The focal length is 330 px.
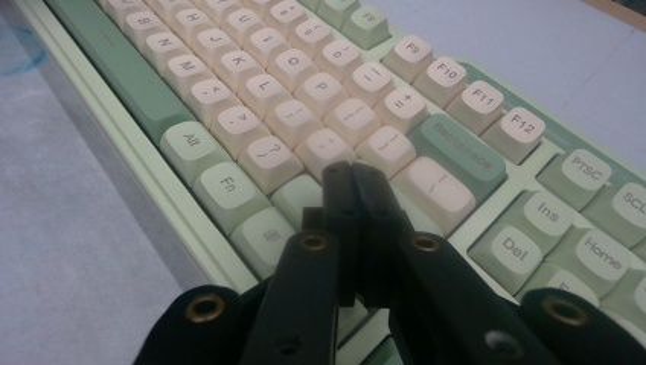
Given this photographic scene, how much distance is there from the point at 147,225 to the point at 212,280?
0.147 ft

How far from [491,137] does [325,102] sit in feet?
0.22

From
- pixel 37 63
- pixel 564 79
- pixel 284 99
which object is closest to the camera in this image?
pixel 284 99

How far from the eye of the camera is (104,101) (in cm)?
13.3

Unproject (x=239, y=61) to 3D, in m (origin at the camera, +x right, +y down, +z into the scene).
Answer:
(-0.035, -0.052, 0.142)

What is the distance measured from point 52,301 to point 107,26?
116 mm

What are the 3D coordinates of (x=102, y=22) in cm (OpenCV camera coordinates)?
(-9.9, -7.3, 14.9)

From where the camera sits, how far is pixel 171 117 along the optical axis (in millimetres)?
124

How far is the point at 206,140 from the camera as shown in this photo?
0.12 m

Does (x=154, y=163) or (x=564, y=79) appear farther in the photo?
(x=564, y=79)

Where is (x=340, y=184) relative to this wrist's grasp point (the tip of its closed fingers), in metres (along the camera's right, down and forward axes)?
(-0.004, -0.006, -0.023)

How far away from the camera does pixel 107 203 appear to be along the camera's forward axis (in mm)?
131

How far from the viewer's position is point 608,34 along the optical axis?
0.26m

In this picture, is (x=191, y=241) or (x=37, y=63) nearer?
(x=191, y=241)

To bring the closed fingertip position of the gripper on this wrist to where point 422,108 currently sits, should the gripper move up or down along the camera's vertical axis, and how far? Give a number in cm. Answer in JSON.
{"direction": "up", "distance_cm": 3.6}

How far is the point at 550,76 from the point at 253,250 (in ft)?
0.75

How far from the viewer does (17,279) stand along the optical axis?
11.2 centimetres

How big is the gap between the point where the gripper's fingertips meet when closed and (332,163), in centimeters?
1.5

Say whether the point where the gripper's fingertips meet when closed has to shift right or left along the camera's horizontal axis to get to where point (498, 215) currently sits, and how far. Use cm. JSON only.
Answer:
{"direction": "right", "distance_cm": 5.5}

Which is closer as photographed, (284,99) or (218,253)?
(218,253)

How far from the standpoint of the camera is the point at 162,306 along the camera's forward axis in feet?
0.37

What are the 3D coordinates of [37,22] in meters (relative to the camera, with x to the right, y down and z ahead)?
(-0.135, -0.076, 0.156)

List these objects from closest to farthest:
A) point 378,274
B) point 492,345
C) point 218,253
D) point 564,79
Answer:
point 492,345 → point 378,274 → point 218,253 → point 564,79

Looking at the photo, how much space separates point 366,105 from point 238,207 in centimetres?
6.6

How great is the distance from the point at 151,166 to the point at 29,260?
0.174 feet

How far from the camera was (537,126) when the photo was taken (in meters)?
0.13

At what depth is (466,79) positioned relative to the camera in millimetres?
143
